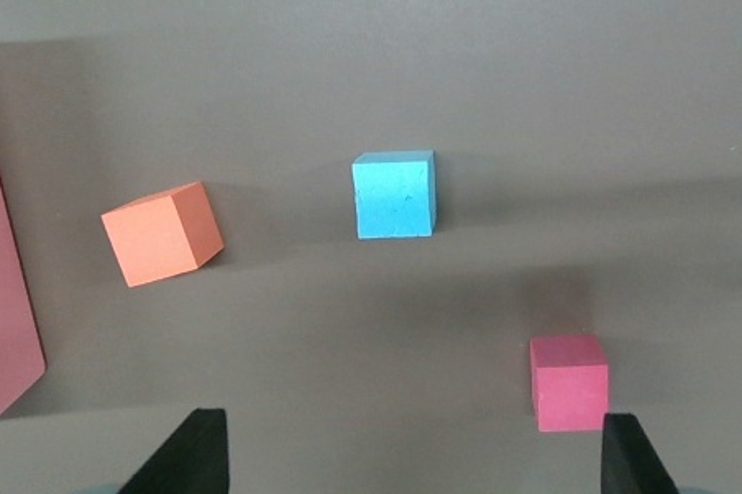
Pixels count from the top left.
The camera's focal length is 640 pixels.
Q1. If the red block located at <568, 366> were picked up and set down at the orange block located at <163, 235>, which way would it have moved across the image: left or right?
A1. left

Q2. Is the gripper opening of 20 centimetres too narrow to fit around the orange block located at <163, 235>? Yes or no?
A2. No.

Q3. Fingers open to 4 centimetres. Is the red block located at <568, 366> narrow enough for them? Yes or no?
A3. No.

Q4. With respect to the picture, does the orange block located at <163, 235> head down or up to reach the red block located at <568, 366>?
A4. down

